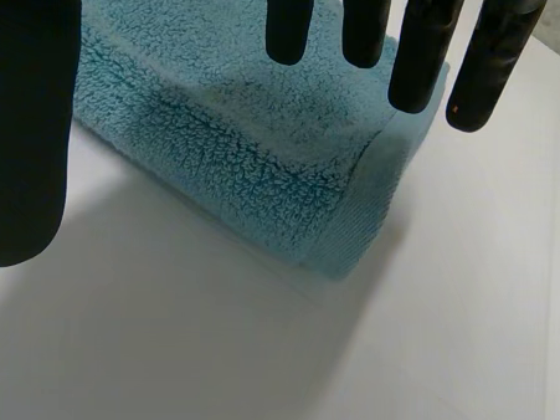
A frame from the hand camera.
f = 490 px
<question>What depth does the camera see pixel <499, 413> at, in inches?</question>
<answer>6.7</answer>
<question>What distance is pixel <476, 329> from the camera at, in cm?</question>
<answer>18.8</answer>
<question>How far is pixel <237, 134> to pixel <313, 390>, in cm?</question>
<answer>8.2</answer>
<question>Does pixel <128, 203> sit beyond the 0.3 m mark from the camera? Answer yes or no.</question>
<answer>No.</answer>
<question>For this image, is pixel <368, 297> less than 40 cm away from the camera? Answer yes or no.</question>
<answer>Yes.</answer>
